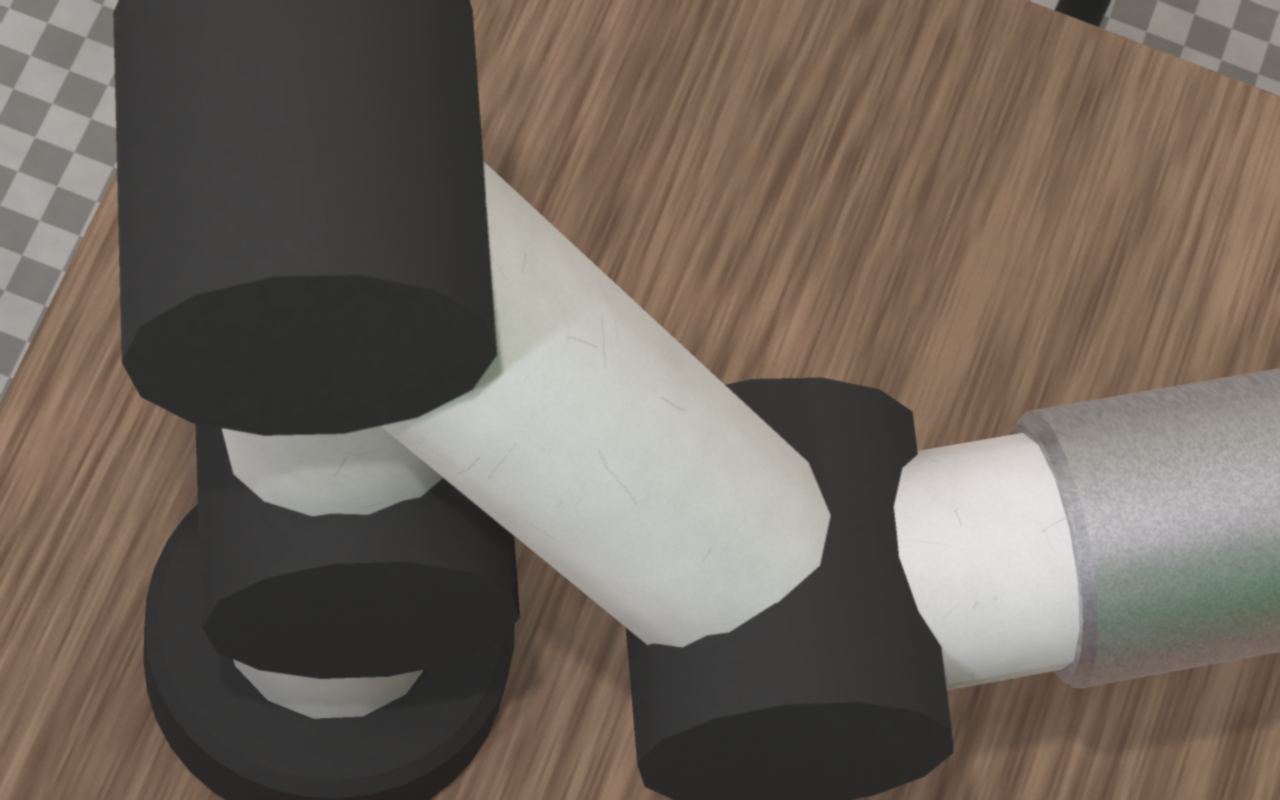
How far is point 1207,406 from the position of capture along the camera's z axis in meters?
0.940

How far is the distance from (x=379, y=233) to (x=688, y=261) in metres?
0.391

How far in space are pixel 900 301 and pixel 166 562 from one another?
253mm

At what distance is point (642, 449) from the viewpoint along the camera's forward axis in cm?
85.7

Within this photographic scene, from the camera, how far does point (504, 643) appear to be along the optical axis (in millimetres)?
1052

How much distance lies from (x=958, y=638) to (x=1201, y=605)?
62mm

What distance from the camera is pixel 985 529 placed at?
92.2cm

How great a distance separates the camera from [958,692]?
110.1 cm

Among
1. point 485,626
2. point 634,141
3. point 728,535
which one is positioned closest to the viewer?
point 728,535

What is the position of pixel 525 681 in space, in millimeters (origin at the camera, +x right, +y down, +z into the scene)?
(-34, 83, 1085)

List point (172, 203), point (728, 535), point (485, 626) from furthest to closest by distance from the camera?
point (485, 626) > point (728, 535) > point (172, 203)

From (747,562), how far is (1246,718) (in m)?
0.276

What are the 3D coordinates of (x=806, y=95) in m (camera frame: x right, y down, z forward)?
(0.053, -0.098, 1.183)

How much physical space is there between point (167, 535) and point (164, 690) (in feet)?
0.226

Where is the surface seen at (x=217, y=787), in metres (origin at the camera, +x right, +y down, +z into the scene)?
(-0.120, 0.110, 1.048)

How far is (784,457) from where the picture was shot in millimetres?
903

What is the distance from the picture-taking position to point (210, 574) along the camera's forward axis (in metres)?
0.925

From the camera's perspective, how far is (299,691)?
102.0 cm

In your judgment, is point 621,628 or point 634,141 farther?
point 634,141

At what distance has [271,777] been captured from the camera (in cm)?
102.7

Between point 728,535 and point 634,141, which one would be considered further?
point 634,141

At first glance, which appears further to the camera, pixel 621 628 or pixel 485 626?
pixel 621 628

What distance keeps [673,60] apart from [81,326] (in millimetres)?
210
